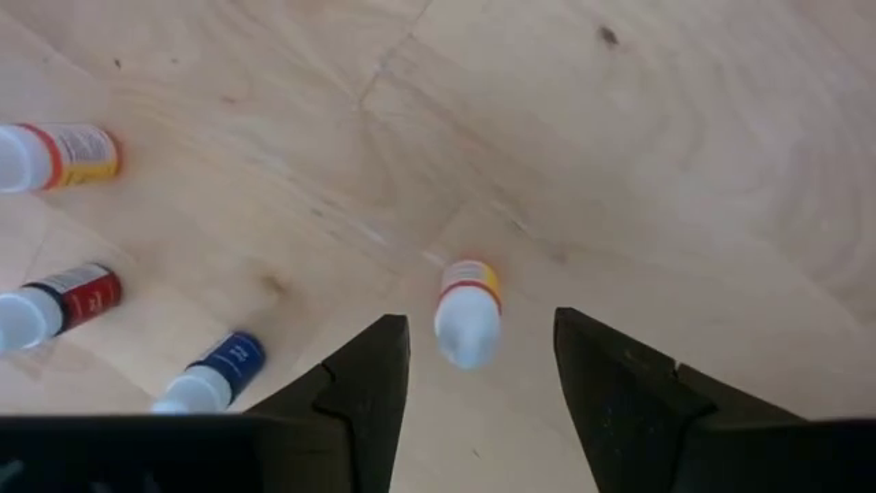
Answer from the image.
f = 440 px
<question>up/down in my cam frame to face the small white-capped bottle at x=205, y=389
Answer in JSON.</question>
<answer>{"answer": "down"}</answer>
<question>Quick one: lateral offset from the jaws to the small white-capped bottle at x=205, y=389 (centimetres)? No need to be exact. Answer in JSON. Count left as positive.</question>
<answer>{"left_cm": 8}</answer>
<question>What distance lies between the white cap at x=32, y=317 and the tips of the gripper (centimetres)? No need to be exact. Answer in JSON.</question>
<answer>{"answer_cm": 13}</answer>
